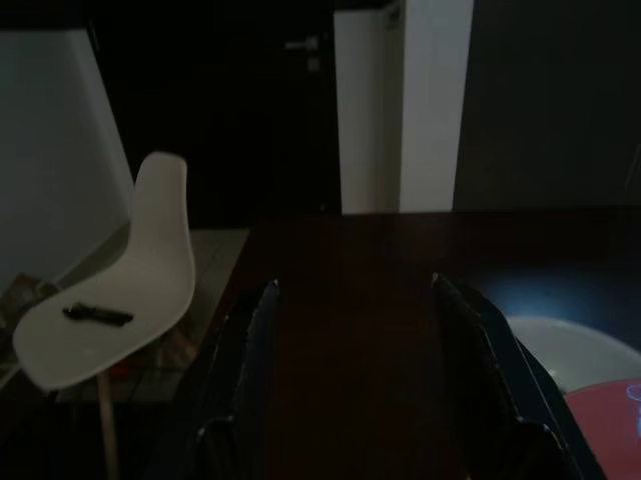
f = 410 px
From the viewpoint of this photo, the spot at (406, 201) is 105.0 cm away.
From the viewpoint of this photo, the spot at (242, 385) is 7.2 cm away.
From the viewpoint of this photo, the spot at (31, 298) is 114.5 cm away.
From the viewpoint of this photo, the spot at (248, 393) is 7.4 cm away.
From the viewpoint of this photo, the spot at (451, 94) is 91.5 cm away.
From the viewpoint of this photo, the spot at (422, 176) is 101.4 cm away.
